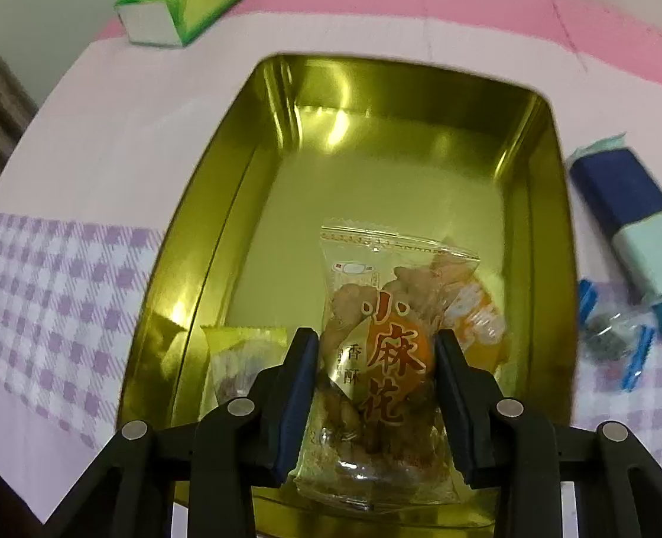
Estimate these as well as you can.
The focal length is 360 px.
Please report the distance between the lens and pixel 443,132. Answer: Close to 21.8 cm.
Find the depth of pixel 289,48. Answer: 26.8 cm, roughly.
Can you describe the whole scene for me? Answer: A shiny gold tray with rounded corners sits on a pink, white and purple tablecloth, holding a few wrapped snacks. The dark fingers of a gripper reach in from the bottom, on either side of one clear packet. A navy and pale green pack and a small clear wrapper with blue ends lie to the right, and part of a green and white box shows at the top left.
Let me know the depth of pixel 406,317. Answer: Depth: 10.8 cm.
Work out whether the small yellow packet located at 242,362 or the open gold tin located at 229,220 is the more distant one. Answer: That would be the open gold tin.
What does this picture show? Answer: A black two-fingered gripper is positioned around a clear snack packet with Chinese characters on it, inside a shiny gold tray.
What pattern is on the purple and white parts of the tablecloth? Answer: Gingham checks
